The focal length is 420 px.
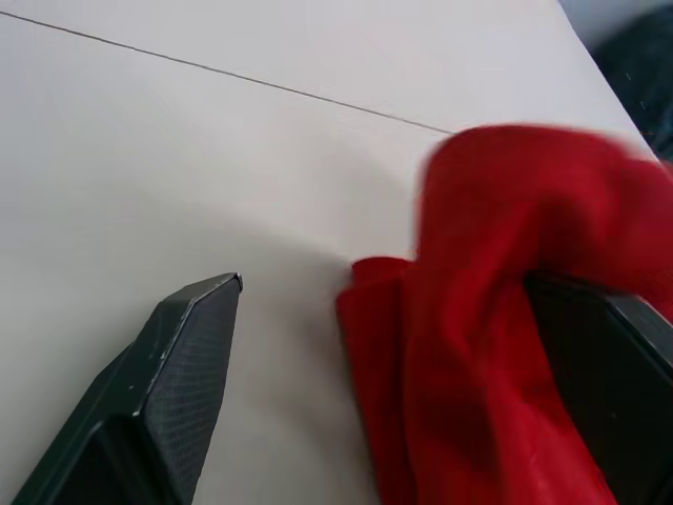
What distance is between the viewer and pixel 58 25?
124 mm

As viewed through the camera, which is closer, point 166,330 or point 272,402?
point 166,330

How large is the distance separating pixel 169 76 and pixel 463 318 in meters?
0.122

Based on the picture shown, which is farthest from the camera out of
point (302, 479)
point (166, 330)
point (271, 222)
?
point (271, 222)

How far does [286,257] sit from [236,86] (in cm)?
7.2

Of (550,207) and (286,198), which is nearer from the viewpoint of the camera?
(550,207)

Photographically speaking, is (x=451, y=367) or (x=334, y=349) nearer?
(x=451, y=367)

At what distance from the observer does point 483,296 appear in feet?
0.278

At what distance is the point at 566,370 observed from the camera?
8.0 centimetres

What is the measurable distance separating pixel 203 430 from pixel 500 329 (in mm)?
63

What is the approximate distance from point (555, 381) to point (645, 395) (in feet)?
0.078

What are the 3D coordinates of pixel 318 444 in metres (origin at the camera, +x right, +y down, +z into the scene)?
(-0.005, 0.046, 0.098)

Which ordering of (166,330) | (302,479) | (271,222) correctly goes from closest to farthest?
(166,330), (302,479), (271,222)

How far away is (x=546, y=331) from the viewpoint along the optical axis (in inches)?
3.42

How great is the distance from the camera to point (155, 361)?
0.062 metres

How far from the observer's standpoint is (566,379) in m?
0.080

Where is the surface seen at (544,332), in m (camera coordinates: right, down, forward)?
(0.044, 0.017, 0.088)

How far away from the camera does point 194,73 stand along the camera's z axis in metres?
0.144

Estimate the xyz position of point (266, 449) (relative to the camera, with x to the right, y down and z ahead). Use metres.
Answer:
(-0.015, 0.043, 0.090)

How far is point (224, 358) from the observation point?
83 millimetres

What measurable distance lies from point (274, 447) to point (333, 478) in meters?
0.017

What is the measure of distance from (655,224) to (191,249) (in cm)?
10.3

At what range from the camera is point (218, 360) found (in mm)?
80
